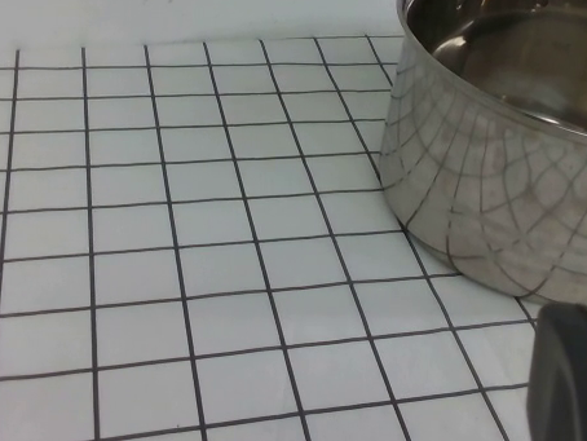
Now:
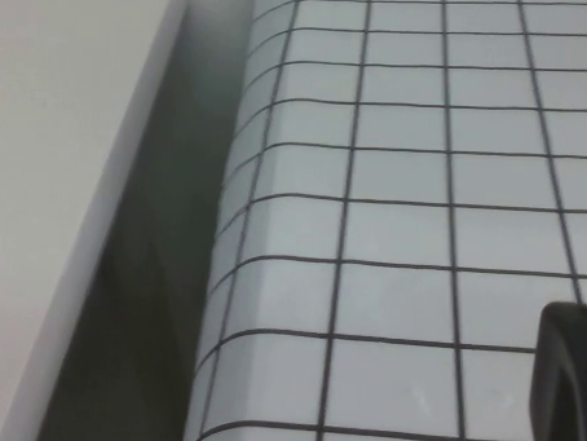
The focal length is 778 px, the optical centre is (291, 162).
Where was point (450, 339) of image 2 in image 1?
[92, 437]
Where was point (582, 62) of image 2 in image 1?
[203, 153]
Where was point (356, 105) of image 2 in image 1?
[4, 215]
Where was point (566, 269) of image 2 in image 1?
[188, 353]
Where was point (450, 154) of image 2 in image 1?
[92, 256]
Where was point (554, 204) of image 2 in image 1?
[179, 293]
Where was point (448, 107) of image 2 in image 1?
[90, 208]
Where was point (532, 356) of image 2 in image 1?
[158, 438]
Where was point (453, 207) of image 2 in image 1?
[94, 309]
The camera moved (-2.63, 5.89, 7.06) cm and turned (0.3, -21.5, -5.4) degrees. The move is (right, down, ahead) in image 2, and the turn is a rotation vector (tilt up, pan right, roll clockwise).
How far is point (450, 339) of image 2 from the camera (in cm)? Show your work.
Same point in image 1: (92, 437)
Lens distortion: small
With the camera's turn undone = (92, 437) rotated by (-0.3, 21.5, 5.4) degrees = (364, 428)
Disparity in y = 428 - 339 = 89 px
Pixels from centre = 428 - 162 = 266 px
Depth = (focal length * move down - pixels from centre * move ahead) / disparity = (778 * 5.89 - 266 * 7.06) / 89 = (4582.42 - 1877.96) / 89 = 2704.46 / 89 = 30.4 cm
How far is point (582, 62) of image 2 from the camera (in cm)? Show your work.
Same point in image 1: (203, 153)
Lens distortion: small
With the camera's turn undone = (203, 153) rotated by (-0.3, 21.5, 5.4) degrees = (501, 163)
Disparity in y = 163 - 62 = 101 px
Pixels from centre = 163 - 162 = 1 px
Depth = (focal length * move down - pixels from centre * move ahead) / disparity = (778 * 5.89 - 1 * 7.06) / 101 = (4582.42 - 7.06) / 101 = 4575.36 / 101 = 45.3 cm
